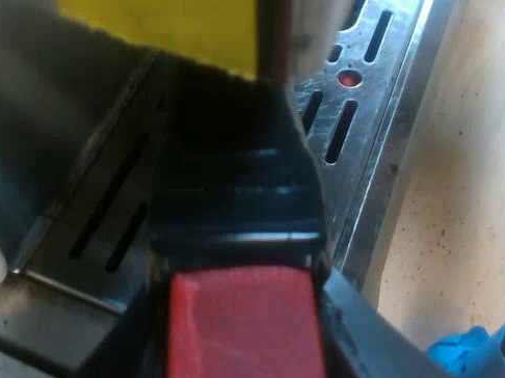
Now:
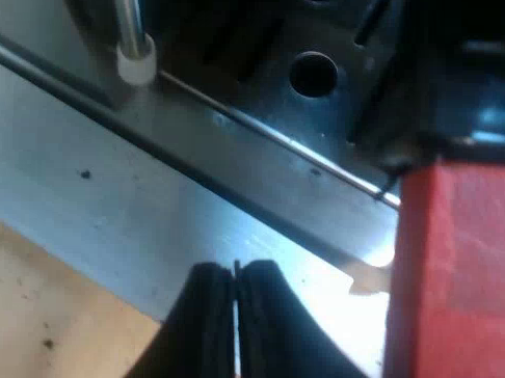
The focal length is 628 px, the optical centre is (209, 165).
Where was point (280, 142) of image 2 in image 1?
hidden
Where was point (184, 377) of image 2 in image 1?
on the gripper
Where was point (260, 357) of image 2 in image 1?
on the gripper
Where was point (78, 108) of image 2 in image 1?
out of view
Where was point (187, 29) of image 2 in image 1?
[55, 229]
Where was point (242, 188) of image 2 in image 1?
out of view
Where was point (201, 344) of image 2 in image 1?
on the gripper
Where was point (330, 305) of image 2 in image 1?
out of view
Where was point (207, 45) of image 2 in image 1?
[75, 240]
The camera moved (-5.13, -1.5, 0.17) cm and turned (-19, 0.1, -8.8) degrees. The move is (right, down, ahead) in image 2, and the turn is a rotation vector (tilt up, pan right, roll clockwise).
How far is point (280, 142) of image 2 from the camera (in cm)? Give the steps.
In image 1: hidden, so can't triangulate
Depth by eye ≈ 23.9 cm
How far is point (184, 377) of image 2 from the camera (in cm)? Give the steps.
In image 1: it moves with the camera, so can't triangulate
Depth by eye ≈ 7.9 cm
